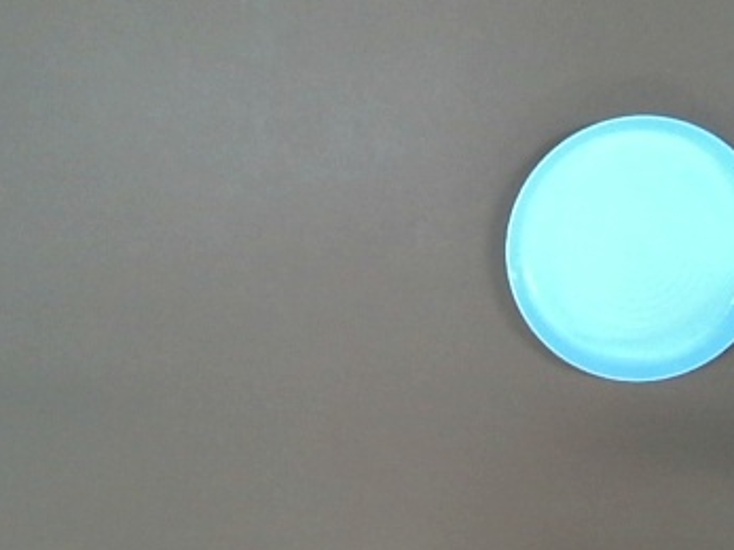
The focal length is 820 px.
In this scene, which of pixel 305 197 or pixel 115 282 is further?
pixel 115 282

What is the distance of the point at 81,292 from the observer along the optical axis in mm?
671

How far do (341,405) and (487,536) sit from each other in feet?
0.500

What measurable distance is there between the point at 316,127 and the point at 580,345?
0.250 metres

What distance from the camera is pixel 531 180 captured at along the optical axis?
1.872 ft

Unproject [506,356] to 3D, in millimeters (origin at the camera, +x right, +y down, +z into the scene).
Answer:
(104, 61, 602)

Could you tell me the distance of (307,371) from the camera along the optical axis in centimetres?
63.7

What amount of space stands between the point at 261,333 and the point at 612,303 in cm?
26.6

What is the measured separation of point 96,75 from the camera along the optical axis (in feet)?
2.134

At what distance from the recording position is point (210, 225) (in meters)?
0.643

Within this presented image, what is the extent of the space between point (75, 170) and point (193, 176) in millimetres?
94

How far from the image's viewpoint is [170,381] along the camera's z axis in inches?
26.08

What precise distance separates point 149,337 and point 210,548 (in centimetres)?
17.8

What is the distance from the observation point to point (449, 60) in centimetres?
59.1

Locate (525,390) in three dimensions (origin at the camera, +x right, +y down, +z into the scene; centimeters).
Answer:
(11.9, 8.6, 60.1)

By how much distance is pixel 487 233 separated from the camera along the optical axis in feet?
1.957

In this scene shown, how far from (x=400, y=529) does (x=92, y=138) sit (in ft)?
1.248

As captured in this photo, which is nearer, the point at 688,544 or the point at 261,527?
the point at 688,544

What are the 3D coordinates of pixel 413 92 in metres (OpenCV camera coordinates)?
(0.035, -0.130, 0.599)

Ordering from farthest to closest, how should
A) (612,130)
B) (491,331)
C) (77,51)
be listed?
(77,51), (491,331), (612,130)

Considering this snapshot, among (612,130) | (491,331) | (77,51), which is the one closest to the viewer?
(612,130)

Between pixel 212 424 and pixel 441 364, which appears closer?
pixel 441 364

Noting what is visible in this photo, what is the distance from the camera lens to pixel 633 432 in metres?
0.586
